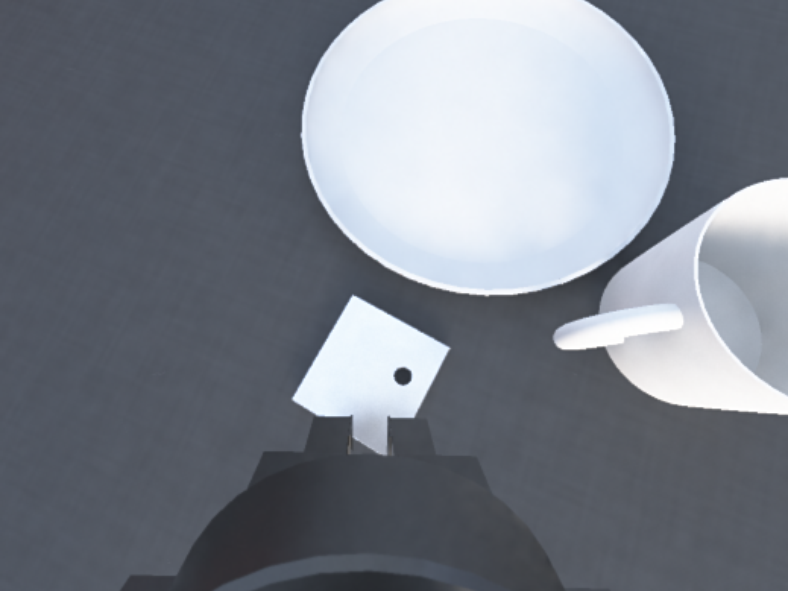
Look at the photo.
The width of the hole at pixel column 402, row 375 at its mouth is 0.010 metres.
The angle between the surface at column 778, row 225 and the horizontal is 88 deg.
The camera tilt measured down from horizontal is 77 deg.
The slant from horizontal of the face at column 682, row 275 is 89 deg.
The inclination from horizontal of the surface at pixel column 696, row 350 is 89 deg.
